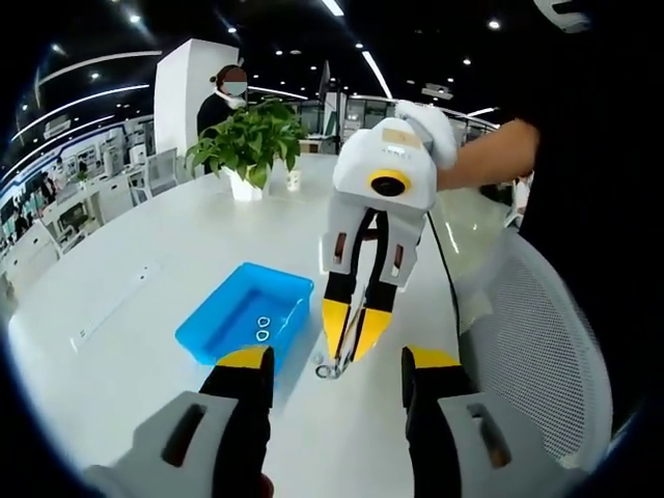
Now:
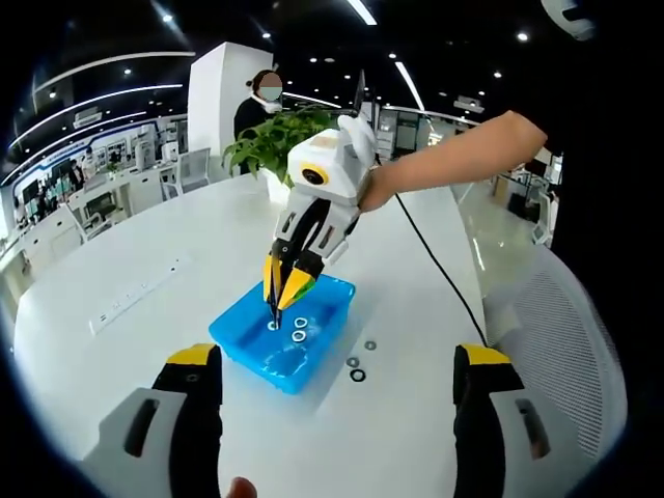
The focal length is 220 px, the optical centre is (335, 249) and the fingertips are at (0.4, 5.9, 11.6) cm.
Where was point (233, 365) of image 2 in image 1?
[202, 368]
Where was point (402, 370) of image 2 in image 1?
[367, 365]
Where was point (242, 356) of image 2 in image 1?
[208, 359]
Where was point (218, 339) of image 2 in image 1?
[184, 345]
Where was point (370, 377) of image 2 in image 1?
[336, 372]
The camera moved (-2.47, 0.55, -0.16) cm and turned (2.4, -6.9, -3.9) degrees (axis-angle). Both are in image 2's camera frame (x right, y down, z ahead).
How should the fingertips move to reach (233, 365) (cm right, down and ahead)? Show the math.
Match in image 1: (202, 368)
Lens distortion: too large to triangulate
Depth ≈ 22.3 cm
Right of the camera ≈ -12.6 cm
Down from the camera ≈ 14.3 cm
From the fingertips = (right, down, depth) - fingertips = (-12.6, 14.3, 22.3) - (0.4, 5.9, 11.6) = (-13.0, 8.4, 10.7) cm
Would the fingertips close on that exact spot? no
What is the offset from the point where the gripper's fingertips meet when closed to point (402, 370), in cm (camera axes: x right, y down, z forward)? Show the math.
Match in image 1: (367, 365)
Lens distortion: too large to triangulate
Depth ≈ 23.6 cm
Right of the camera ≈ 8.3 cm
Down from the camera ≈ 15.2 cm
From the fingertips = (right, down, depth) - fingertips = (8.3, 15.2, 23.6) - (0.4, 5.9, 11.6) = (7.9, 9.3, 12.0) cm
Would the fingertips close on that exact spot? no
